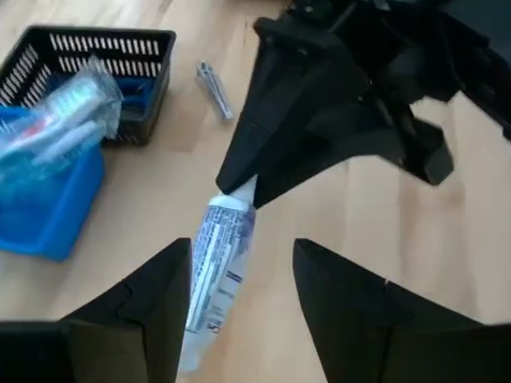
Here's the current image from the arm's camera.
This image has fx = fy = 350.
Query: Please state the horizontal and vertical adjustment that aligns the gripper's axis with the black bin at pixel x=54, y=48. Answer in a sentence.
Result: Adjust 6.9 inches to the left and 3.0 inches up.
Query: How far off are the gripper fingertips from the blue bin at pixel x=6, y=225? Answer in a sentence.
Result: Distance is 10.1 inches.
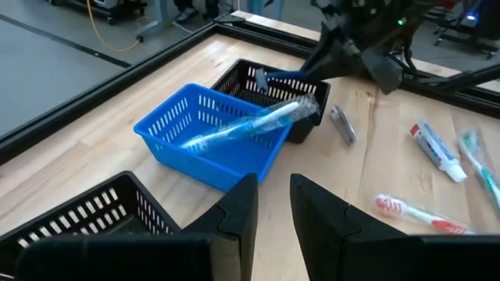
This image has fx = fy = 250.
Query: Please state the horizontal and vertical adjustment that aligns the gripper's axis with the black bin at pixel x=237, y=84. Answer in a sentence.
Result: Adjust 1.4 inches to the left and 0.1 inches up.
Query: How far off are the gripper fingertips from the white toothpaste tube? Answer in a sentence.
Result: Distance is 14.3 inches.
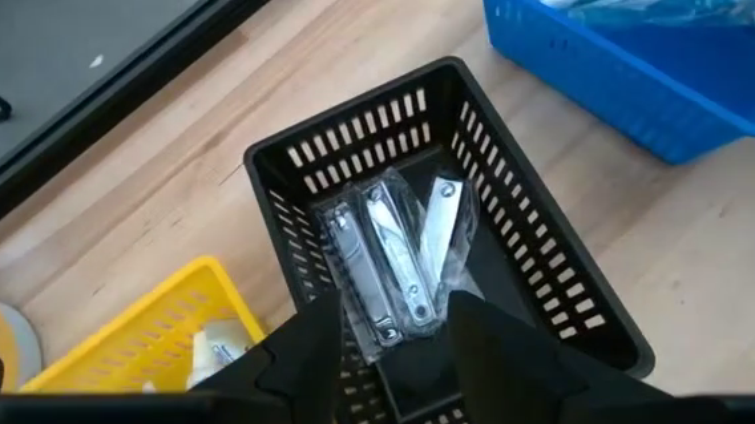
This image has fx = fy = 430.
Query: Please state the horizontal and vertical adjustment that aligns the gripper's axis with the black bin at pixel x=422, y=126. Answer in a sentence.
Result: Adjust 0.9 inches to the right and 1.3 inches up.
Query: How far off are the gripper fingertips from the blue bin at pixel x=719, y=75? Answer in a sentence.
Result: Distance is 9.6 inches.
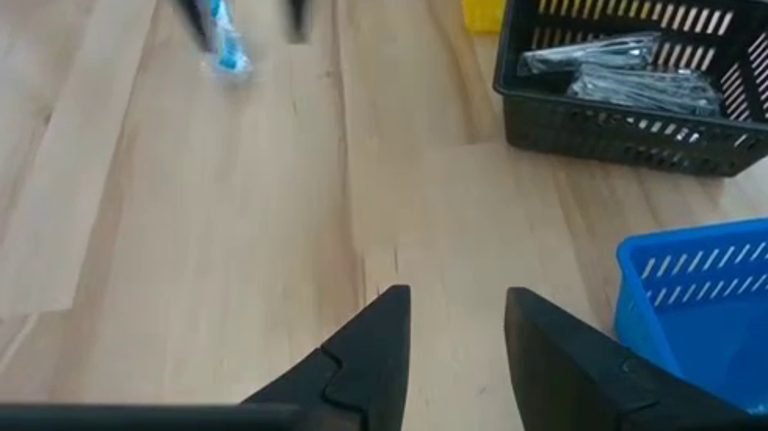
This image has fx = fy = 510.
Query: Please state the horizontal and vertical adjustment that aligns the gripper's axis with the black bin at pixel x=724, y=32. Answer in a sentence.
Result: Adjust 7.0 inches to the right and 2.1 inches up.
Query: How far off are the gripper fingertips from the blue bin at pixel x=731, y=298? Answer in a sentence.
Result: Distance is 7.4 inches.
